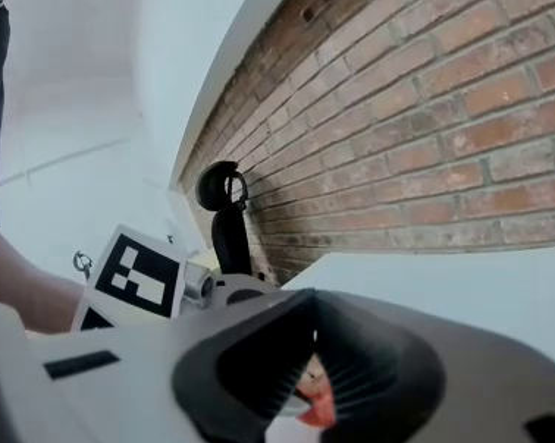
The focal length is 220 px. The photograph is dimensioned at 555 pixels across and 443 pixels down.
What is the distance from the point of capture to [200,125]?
0.980m

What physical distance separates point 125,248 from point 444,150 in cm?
43.2

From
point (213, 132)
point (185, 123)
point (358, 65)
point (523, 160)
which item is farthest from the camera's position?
point (213, 132)

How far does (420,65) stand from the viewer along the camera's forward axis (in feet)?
0.844

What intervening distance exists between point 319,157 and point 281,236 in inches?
16.26

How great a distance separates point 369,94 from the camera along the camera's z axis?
1.184 feet

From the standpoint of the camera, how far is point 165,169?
69.05 inches

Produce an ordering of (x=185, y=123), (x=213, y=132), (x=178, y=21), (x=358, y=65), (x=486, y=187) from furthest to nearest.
(x=213, y=132) > (x=185, y=123) > (x=178, y=21) > (x=358, y=65) > (x=486, y=187)

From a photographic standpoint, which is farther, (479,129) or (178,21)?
(178,21)

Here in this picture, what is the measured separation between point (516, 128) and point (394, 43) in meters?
0.252

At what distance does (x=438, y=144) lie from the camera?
0.974 ft

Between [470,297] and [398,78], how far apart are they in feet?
1.269

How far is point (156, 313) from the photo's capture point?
0.139m

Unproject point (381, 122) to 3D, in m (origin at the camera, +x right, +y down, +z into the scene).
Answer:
(0.197, -0.191, 0.369)

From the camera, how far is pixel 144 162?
205.1 centimetres

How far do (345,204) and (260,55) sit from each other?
506 millimetres

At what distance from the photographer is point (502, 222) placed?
253 millimetres

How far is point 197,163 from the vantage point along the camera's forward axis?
1.419 m

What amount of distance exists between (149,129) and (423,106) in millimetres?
2289

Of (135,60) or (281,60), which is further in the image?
(135,60)

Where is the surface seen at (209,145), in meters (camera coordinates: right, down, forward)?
(-0.372, -0.388, 1.144)

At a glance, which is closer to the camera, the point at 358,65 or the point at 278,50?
the point at 358,65

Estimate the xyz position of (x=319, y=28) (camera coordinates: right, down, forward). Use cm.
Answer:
(7.3, -42.0, 37.2)
